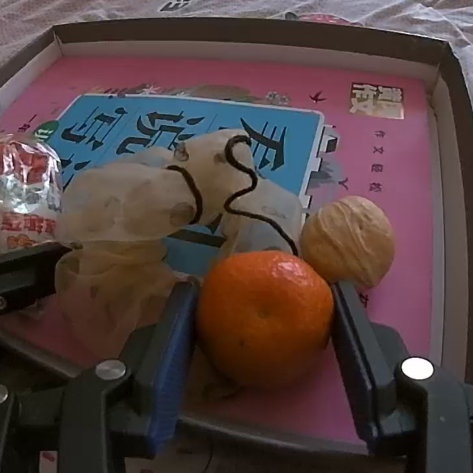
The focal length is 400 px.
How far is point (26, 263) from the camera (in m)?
0.117
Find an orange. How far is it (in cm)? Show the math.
Location: (264, 306)
Opposite edges: (197, 308), (329, 328)
Span in pixels = √((329 − 197)² + (328 − 308)²) = 134 px
Physical span ≈ 3.6 cm
Distance = focal length × physical span ÷ span in pixels = 400 × 3.6 ÷ 134 = 10.7 cm
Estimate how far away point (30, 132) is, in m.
0.233
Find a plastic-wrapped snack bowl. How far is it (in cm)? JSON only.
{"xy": [6, 188], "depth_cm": 12.8}
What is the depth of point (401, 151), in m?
0.196
